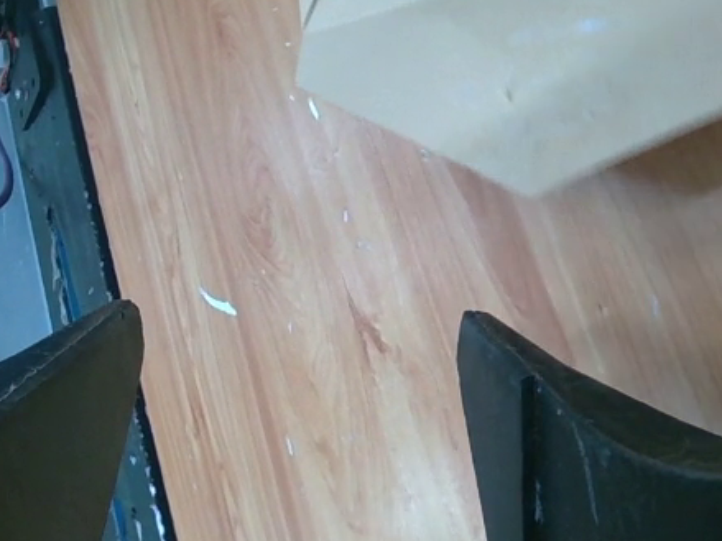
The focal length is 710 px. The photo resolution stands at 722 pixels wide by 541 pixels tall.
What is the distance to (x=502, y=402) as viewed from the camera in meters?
0.112

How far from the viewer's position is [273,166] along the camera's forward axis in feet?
0.837

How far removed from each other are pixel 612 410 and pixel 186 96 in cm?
25.6

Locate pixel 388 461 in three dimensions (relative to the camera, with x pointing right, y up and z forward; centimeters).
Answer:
(0.8, -5.9, 22.3)

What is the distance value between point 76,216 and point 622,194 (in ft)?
1.236

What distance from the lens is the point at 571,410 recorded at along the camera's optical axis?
89mm

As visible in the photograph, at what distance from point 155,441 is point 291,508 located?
131 millimetres

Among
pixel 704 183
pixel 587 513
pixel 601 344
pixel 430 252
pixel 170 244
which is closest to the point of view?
pixel 587 513

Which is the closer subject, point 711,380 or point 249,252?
point 711,380

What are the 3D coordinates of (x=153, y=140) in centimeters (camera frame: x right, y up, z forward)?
(-10.1, 6.3, 33.5)

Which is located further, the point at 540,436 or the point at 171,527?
the point at 171,527

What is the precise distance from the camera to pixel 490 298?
18.2 cm

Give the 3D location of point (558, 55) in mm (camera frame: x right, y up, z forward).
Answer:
(38, 42, 137)

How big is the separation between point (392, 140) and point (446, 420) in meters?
0.081

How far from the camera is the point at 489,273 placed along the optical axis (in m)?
0.181

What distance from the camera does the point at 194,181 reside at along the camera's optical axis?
1.004ft

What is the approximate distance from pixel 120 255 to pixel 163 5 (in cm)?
14.3

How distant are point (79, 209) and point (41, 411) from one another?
366mm

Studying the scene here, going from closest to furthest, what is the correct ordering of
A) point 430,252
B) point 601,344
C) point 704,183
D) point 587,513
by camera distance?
point 587,513 → point 704,183 → point 601,344 → point 430,252

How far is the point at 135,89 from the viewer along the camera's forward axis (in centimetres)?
34.5

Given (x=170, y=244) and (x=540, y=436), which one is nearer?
(x=540, y=436)

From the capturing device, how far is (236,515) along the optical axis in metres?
0.311

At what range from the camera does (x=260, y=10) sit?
24.9 cm
